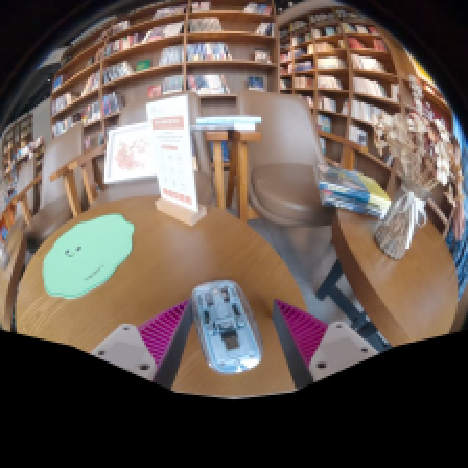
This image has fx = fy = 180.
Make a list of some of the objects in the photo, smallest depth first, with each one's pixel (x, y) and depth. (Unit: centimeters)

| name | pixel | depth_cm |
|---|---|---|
| white menu sign | [170, 120] | 22.9 |
| wooden sign holder | [164, 205] | 34.2 |
| book | [329, 197] | 37.1 |
| book | [352, 184] | 38.0 |
| book | [228, 120] | 52.5 |
| brown leather chair | [283, 189] | 64.8 |
| brown leather chair | [134, 111] | 68.5 |
| framed picture | [130, 155] | 71.5 |
| book | [153, 90] | 130.4 |
| book | [356, 134] | 154.6 |

